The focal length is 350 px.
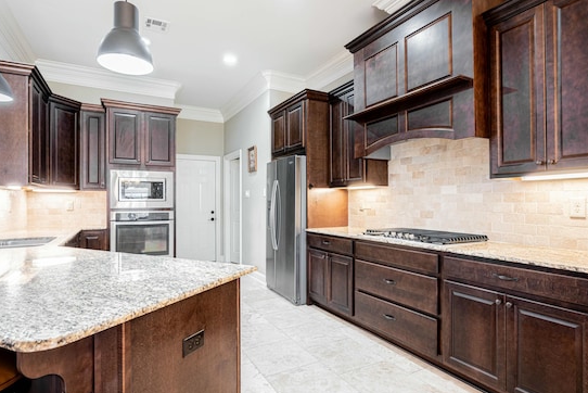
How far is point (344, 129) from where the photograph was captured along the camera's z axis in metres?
3.79

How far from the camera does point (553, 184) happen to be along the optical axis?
227 centimetres

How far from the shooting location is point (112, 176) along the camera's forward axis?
4350 mm

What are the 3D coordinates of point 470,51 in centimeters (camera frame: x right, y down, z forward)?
(115, -94, 227)

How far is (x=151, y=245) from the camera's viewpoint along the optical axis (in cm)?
451

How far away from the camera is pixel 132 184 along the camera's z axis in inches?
175

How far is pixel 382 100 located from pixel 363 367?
81.4 inches

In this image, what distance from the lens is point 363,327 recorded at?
315 centimetres

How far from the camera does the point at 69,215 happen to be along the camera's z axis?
14.7ft

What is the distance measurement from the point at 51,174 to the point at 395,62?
3.76 meters

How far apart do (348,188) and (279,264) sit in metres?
1.26

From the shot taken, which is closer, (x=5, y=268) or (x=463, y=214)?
(x=5, y=268)

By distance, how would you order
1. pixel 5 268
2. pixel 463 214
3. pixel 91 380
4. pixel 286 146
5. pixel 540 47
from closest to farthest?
pixel 91 380, pixel 5 268, pixel 540 47, pixel 463 214, pixel 286 146

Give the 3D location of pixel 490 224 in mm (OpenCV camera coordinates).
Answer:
(1486, 209, 2630)

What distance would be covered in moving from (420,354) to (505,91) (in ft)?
6.26

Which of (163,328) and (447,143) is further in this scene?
(447,143)

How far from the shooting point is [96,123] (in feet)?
14.5

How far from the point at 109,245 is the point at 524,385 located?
4337mm

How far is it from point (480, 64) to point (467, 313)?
1608 millimetres

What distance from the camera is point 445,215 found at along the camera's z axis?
2998mm

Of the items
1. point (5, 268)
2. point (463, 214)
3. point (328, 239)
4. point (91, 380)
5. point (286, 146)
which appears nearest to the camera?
point (91, 380)

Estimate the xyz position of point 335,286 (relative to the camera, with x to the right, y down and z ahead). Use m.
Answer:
(0.42, 0.89, 3.47)

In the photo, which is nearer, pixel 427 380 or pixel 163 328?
pixel 163 328
